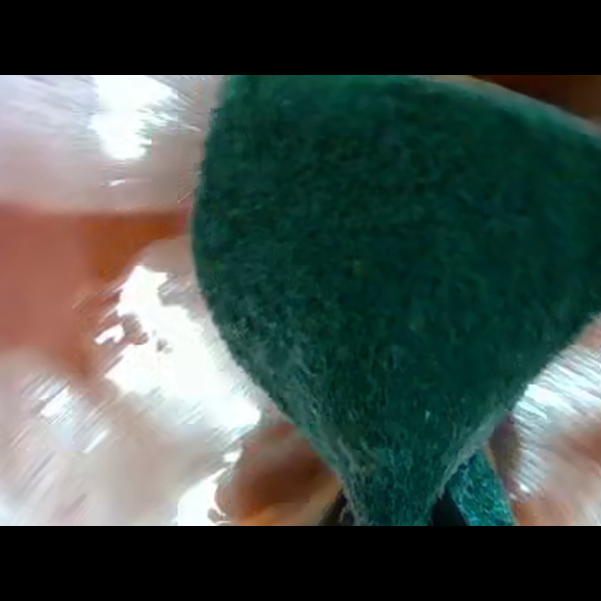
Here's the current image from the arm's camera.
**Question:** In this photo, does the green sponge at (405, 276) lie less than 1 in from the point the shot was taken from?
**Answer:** No

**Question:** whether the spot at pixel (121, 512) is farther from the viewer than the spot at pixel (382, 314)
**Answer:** Yes

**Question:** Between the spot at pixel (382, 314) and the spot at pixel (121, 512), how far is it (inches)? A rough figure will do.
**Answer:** 4 in

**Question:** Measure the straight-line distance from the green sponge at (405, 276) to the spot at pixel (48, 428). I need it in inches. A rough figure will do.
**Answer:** 4 in

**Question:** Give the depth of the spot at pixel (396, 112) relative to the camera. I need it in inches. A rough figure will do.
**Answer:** 3 in

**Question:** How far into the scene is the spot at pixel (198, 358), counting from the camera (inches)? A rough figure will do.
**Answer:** 4 in

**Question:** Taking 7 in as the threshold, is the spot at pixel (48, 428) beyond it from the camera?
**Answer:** No

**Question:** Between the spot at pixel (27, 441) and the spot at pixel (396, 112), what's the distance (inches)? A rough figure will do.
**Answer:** 4 in

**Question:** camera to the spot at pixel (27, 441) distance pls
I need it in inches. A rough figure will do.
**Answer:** 5 in

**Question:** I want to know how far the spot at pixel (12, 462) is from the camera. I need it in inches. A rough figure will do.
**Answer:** 5 in

